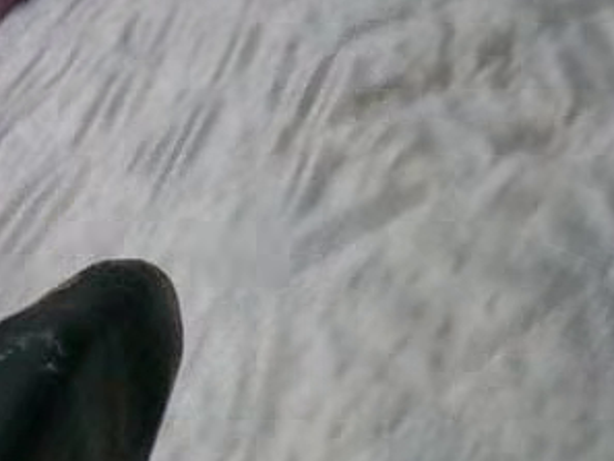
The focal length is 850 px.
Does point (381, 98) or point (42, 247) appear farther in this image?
point (381, 98)

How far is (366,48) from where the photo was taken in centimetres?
58.1

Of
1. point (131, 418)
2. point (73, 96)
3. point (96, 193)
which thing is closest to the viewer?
point (131, 418)

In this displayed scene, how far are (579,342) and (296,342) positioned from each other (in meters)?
0.115

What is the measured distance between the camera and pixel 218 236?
1.375ft

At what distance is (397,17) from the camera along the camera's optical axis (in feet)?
2.028

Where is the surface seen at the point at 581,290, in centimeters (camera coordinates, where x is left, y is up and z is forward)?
(-11.8, -2.6, 35.0)

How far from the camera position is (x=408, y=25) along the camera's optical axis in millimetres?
602

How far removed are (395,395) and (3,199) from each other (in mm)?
266

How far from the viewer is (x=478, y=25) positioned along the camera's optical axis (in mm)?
593

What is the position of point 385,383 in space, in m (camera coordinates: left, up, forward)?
(-0.030, -0.059, 0.322)

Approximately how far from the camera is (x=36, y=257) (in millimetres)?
427

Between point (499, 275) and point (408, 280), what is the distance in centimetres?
4.0

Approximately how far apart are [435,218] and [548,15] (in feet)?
0.860

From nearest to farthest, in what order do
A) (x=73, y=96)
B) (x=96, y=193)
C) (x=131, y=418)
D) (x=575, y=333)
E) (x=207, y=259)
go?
(x=131, y=418), (x=575, y=333), (x=207, y=259), (x=96, y=193), (x=73, y=96)

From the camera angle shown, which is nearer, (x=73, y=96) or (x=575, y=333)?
(x=575, y=333)

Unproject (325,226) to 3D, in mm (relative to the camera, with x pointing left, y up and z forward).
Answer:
(-10, 2, 415)

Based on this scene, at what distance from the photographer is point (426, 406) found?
31.0 cm

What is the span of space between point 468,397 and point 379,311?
0.204ft

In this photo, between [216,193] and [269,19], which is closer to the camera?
[216,193]

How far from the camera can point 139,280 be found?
95mm

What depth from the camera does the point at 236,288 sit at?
38.4 centimetres

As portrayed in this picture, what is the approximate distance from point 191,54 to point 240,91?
76mm
